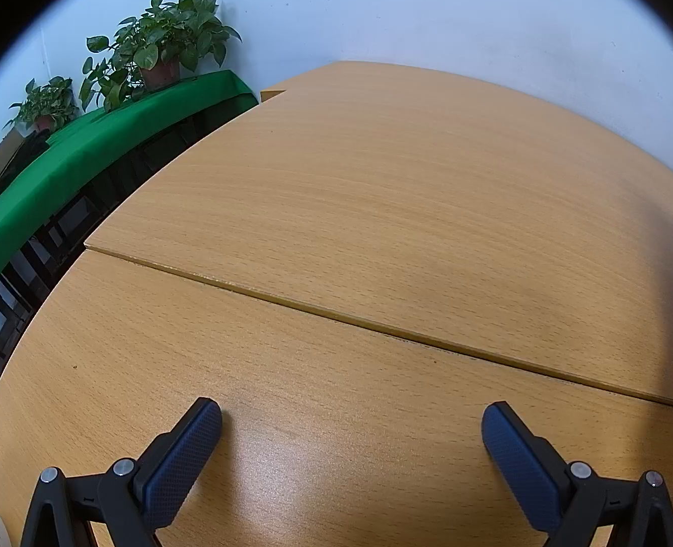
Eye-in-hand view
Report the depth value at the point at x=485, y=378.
0.116 meters.
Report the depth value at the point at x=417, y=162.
0.240 meters.
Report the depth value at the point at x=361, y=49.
0.670 meters.
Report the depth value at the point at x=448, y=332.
0.132 meters.
